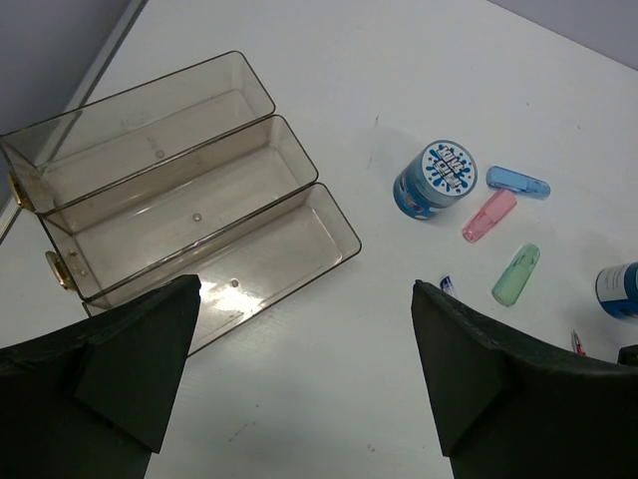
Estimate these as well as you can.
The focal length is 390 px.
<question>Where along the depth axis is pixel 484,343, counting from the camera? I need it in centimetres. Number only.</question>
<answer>8.4</answer>
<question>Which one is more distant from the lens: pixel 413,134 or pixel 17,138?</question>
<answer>pixel 413,134</answer>
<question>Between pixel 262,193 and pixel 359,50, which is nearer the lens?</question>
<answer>pixel 262,193</answer>
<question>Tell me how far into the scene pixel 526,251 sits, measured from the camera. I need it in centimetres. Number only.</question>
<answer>45.8</answer>
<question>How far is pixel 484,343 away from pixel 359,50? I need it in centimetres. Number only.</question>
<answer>48.2</answer>
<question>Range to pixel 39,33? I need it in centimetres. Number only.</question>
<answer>36.5</answer>
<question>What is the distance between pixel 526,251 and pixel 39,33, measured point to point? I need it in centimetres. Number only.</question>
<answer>55.7</answer>
